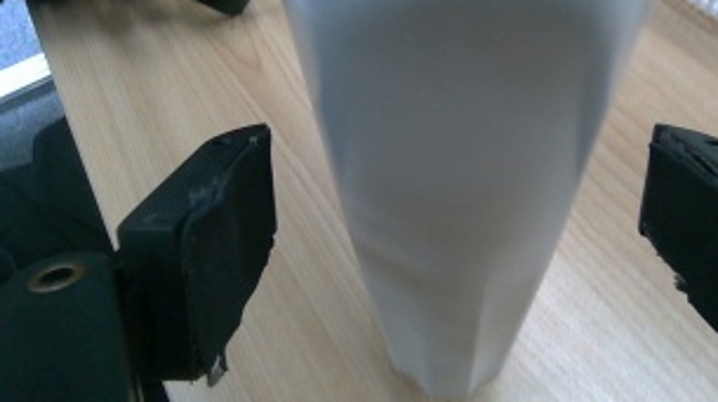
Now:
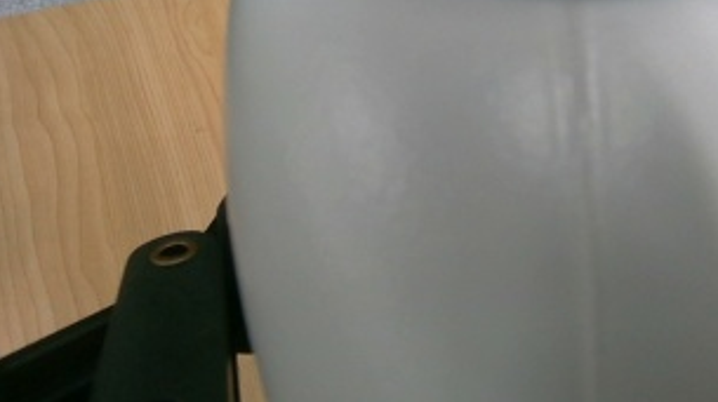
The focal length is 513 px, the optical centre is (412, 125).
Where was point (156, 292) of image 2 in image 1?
on the gripper
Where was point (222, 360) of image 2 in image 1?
on the gripper
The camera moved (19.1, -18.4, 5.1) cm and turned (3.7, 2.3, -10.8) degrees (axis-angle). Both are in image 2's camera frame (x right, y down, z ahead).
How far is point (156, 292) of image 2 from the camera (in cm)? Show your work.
In image 1: it moves with the camera, so can't triangulate
Depth by eye ≈ 6.4 cm
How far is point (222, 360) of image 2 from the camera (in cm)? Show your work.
In image 1: it moves with the camera, so can't triangulate
Depth by eye ≈ 5.3 cm
